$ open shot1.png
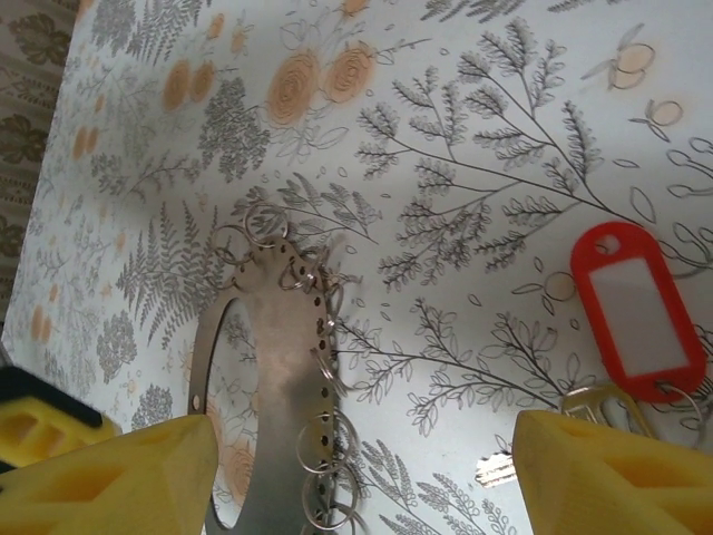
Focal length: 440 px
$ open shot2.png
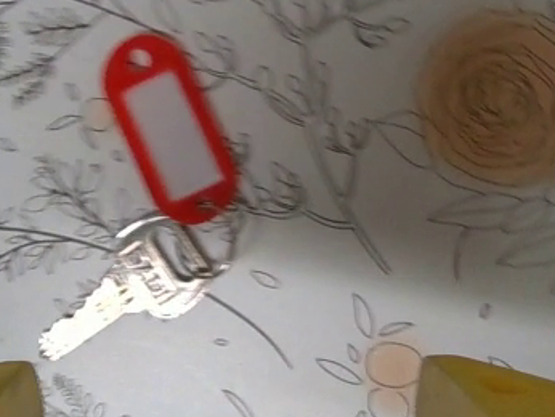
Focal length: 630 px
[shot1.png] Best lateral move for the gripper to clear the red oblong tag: left.
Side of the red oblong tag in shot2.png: left.
